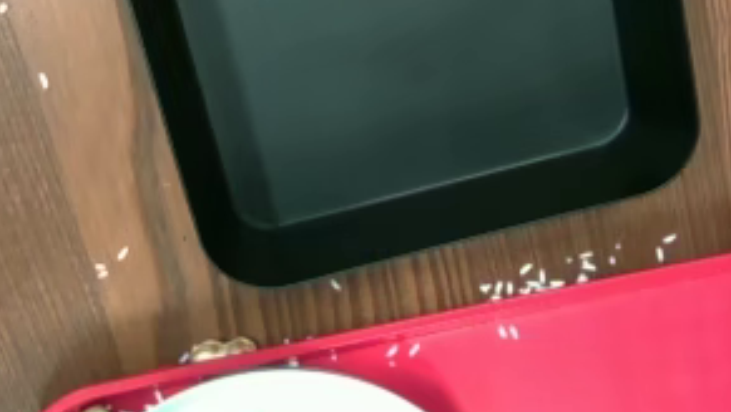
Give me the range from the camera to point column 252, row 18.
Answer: That's 313 mm.
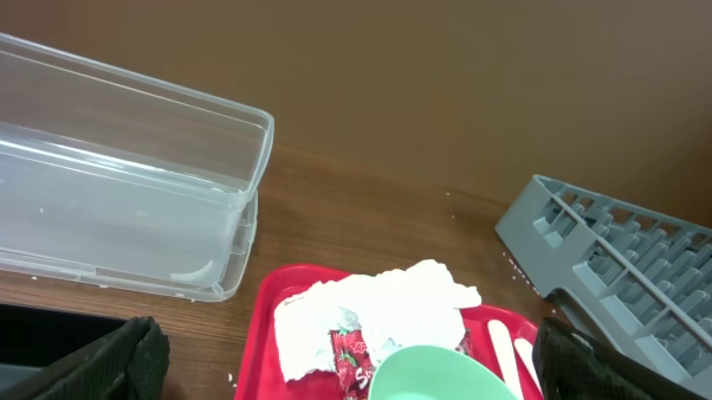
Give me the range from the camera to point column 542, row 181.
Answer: That's 579 mm.
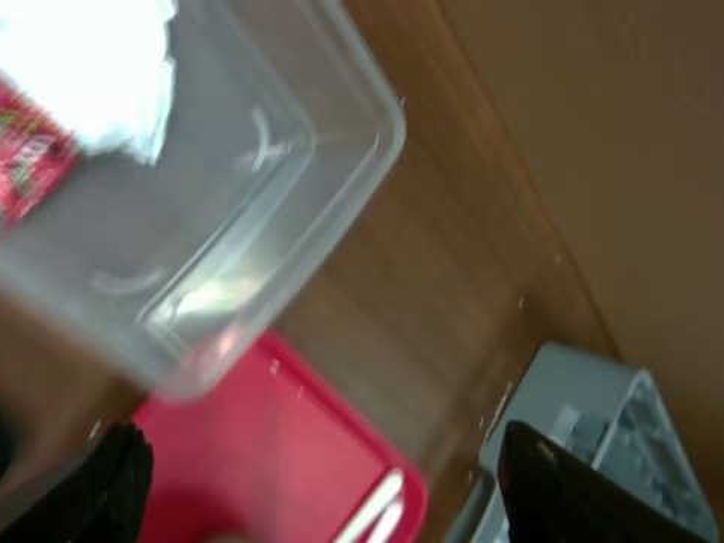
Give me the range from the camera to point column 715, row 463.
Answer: That's 812 mm.
